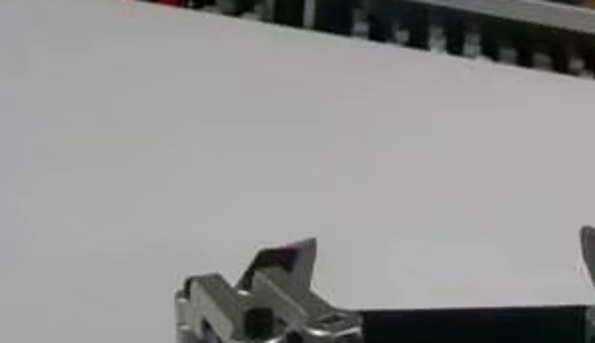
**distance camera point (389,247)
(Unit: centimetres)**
39.3cm

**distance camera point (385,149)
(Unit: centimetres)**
47.9cm

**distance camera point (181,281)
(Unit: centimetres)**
36.2cm

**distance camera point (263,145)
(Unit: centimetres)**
46.9cm

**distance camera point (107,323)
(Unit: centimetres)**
33.7cm

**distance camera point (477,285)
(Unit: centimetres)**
37.0cm

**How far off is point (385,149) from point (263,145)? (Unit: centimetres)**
8.6cm

